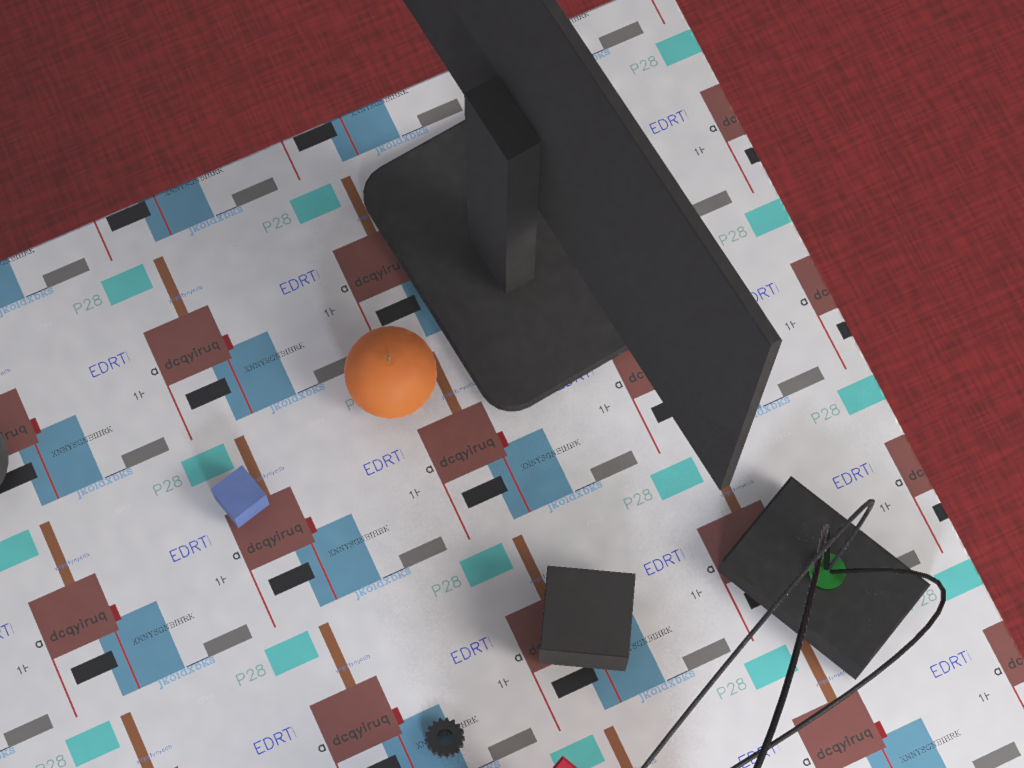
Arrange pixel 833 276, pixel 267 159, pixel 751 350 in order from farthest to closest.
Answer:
1. pixel 833 276
2. pixel 267 159
3. pixel 751 350

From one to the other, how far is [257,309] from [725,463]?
429mm

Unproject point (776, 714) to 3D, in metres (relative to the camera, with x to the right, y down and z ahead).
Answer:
(0.158, 0.197, 1.512)

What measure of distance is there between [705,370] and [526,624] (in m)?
0.343

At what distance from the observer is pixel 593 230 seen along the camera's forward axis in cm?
164.5

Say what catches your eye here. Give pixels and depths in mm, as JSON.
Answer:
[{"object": "gear", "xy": [437, 731], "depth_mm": 1801}, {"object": "monitor", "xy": [598, 213], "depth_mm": 1607}]

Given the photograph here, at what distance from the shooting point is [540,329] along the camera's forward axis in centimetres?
189.0

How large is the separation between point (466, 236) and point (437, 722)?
0.369 m

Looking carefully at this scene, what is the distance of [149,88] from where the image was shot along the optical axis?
2709mm

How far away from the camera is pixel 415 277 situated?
190.1cm

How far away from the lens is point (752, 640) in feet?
6.016

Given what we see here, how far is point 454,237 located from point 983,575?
889 mm

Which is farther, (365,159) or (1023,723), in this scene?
(365,159)

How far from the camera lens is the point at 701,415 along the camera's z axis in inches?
64.64

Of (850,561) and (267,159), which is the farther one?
(267,159)

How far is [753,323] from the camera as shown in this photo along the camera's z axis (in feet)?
4.613

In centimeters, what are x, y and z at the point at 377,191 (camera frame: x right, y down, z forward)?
(-10.2, -14.6, 192.0)

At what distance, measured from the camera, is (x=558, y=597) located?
178.6 cm
